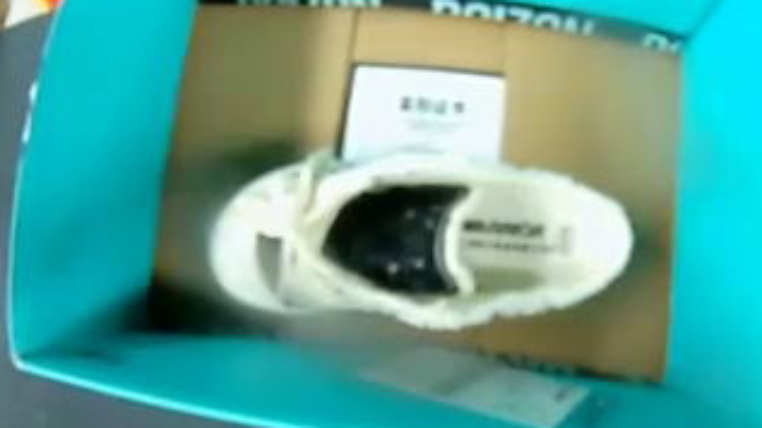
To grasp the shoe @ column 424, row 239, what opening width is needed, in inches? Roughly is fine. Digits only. 3
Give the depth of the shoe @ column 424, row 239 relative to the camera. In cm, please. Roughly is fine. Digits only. 26
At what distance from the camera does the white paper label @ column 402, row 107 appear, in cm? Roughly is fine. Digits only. 34
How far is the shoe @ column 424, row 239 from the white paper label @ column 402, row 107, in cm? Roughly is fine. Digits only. 13
